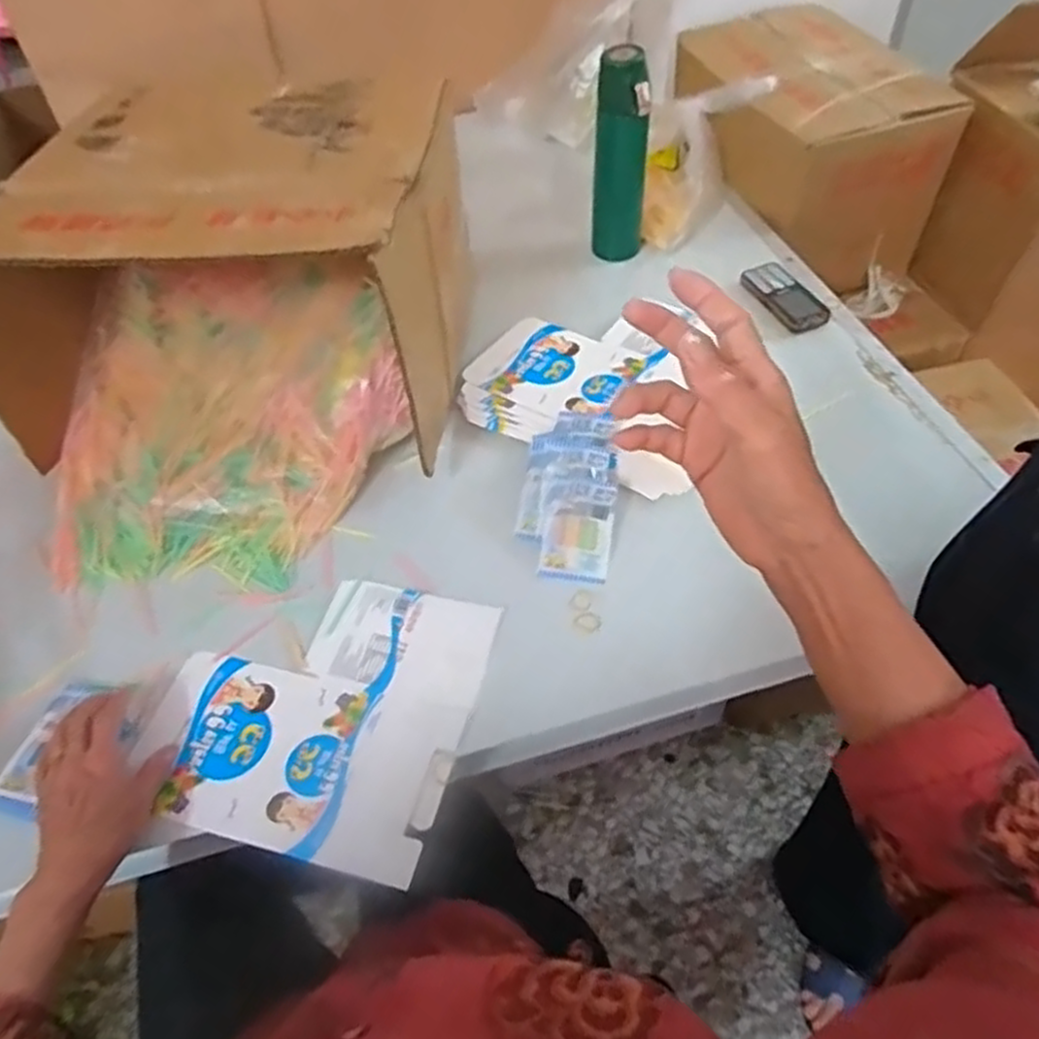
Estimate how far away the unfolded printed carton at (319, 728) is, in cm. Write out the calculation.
Endpoints: (172, 682), (453, 765)
True size ~ 24.6 cm
Size in the image = sqrt((453 - 172)**2 + (765 - 682)**2) = 293 px
Focal length ~ 760 px
Depth = focal length * true size / size in the image = 760 * 24.6 / 293 = 63.8 cm
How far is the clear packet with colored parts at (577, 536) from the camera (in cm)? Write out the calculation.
Endpoints: (583, 478), (571, 580)
True size ~ 9.7 cm
Size in the image = sqrt((583 - 571)**2 + (580 - 478)**2) = 103 px
Depth = focal length * true size / size in the image = 760 * 9.7 / 103 = 71.6 cm
